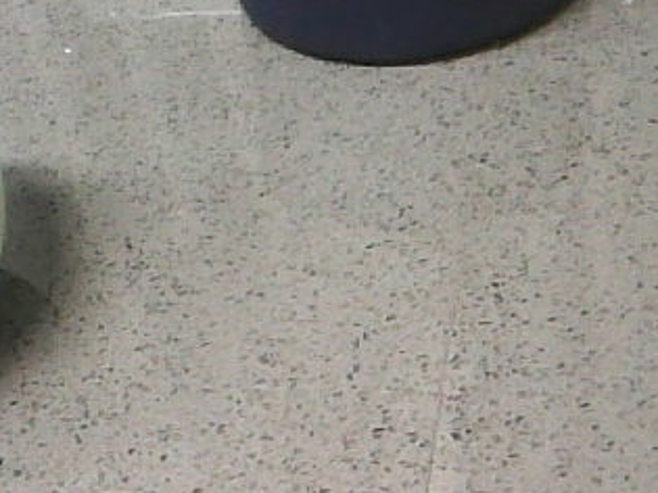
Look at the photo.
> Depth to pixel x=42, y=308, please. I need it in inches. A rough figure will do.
14
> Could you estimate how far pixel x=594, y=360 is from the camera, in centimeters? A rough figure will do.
30
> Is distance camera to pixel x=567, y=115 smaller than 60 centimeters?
Yes
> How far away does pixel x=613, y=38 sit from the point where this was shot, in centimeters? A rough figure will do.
42
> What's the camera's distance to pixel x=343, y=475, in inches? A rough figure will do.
11
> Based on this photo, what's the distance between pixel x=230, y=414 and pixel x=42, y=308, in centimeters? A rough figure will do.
9
